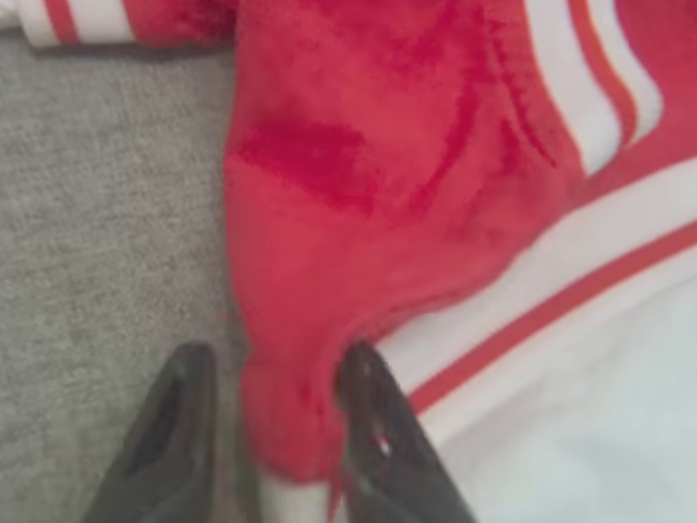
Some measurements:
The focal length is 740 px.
1. Report the depth value at the spot at pixel x=413, y=296. Answer in a sentence.
Relative to the camera, the spot at pixel x=413, y=296 sits at a depth of 101 millimeters.
2. Give me the range from the camera to the spot at pixel x=449, y=388. Answer in a sentence.
Seen from the camera, the spot at pixel x=449, y=388 lies at a depth of 104 millimeters.
3. What distance is the spot at pixel x=661, y=299 from the camera at? Answer in a sentence.
In this image, the depth of the spot at pixel x=661, y=299 is roughly 113 millimeters.
4. How far does the camera sit from the spot at pixel x=429, y=395? Answer in a sentence.
The camera is separated from the spot at pixel x=429, y=395 by 103 millimeters.
5. what is distance between the spot at pixel x=200, y=0 and the spot at pixel x=41, y=359
Answer in a sentence.
The 3D distance between the spot at pixel x=200, y=0 and the spot at pixel x=41, y=359 comes to 64 millimeters.
